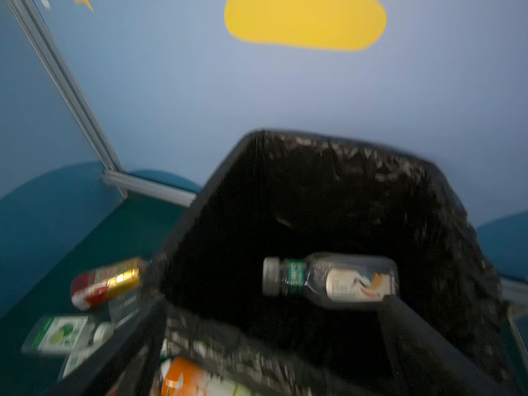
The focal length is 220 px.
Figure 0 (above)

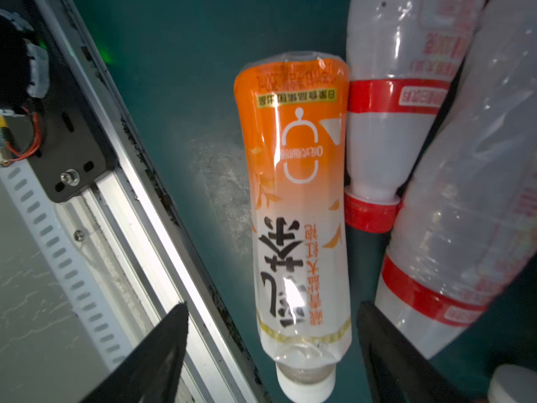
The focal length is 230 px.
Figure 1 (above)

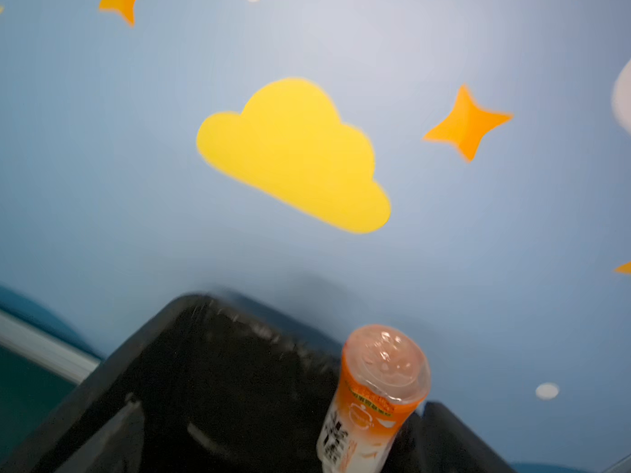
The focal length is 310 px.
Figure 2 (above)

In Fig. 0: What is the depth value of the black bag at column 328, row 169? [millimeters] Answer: Approximately 367mm.
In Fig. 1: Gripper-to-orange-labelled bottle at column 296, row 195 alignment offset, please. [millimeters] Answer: 15mm right and 35mm up.
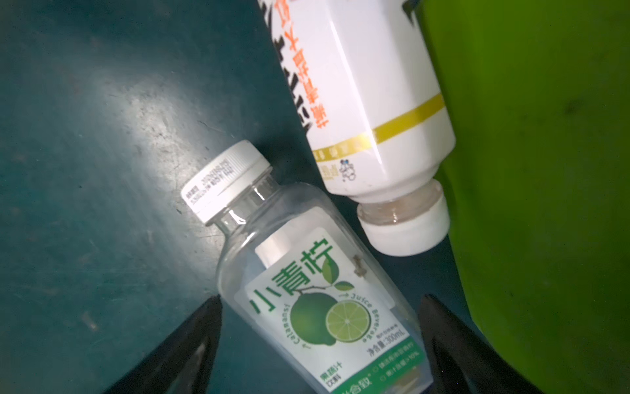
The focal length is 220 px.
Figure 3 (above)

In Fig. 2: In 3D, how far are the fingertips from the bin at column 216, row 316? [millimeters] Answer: Looks like 259mm.
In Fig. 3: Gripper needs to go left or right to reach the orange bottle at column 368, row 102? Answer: Right, no doubt.
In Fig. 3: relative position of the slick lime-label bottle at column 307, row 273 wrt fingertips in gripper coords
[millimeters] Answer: Approximately 3mm left, 3mm up and 15mm forward.
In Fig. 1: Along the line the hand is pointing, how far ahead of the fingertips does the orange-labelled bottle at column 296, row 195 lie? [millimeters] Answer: Around 34mm forward.
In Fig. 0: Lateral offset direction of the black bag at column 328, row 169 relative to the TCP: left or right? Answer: That's right.
